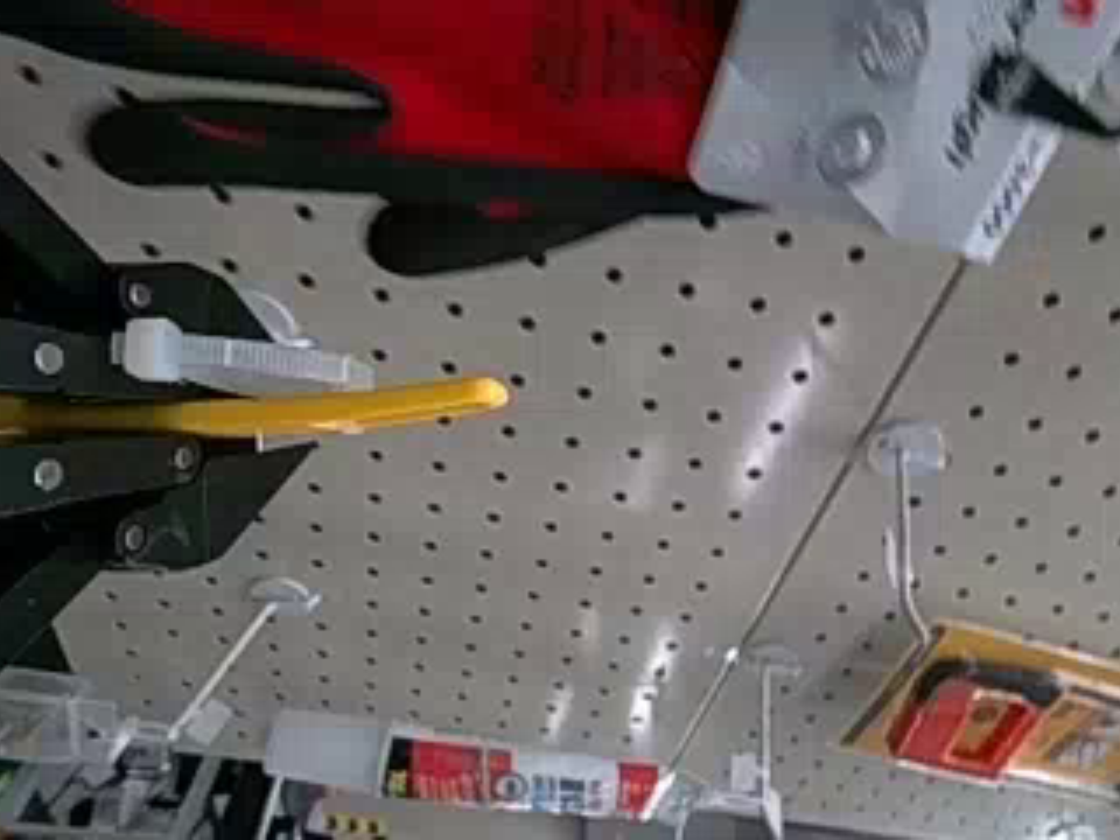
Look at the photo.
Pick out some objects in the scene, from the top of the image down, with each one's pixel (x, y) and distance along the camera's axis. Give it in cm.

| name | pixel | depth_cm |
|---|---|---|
| metal pegboard hook | [908, 449] | 33.8 |
| metal pegboard hook | [281, 596] | 41.4 |
| metal pegboard hook | [768, 663] | 45.3 |
| black tool handle | [1041, 691] | 41.3 |

